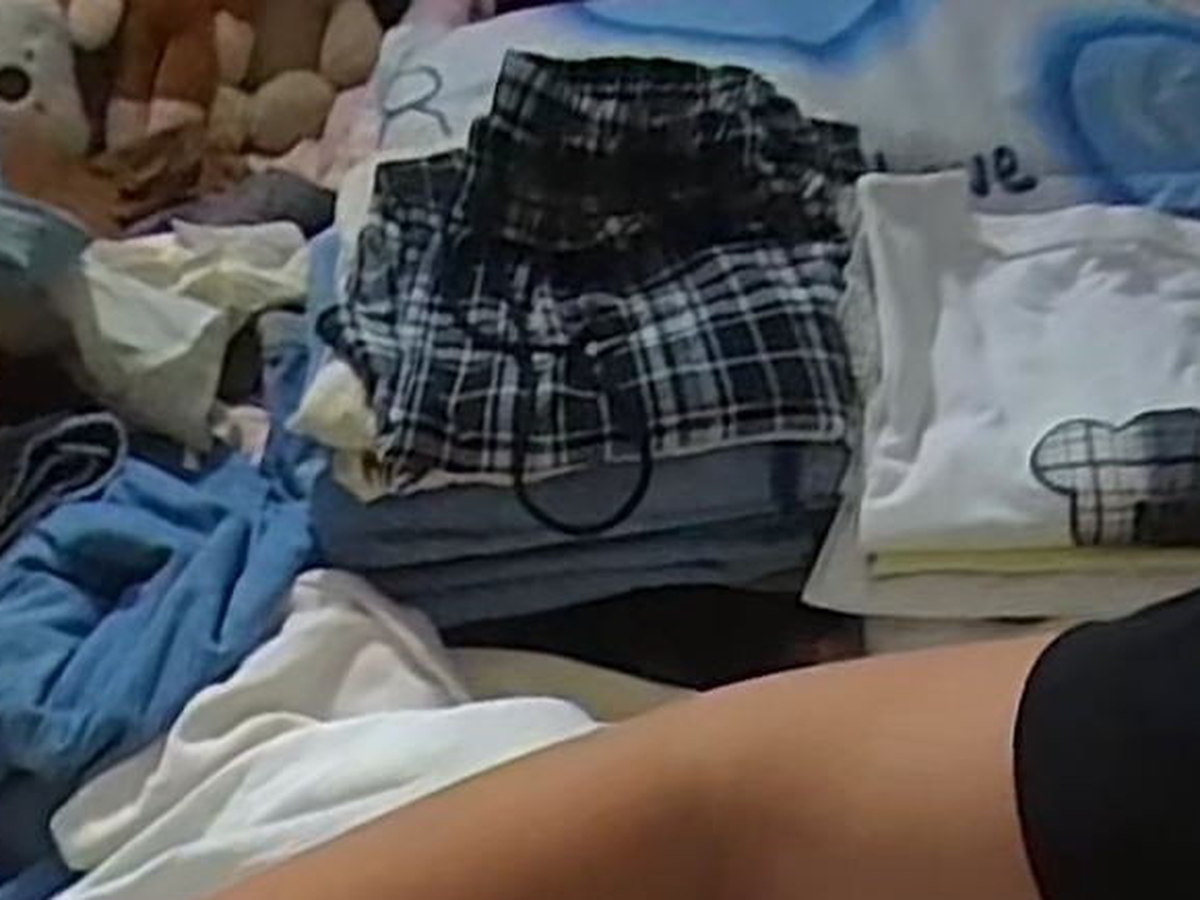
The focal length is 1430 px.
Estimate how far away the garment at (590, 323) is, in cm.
67.5
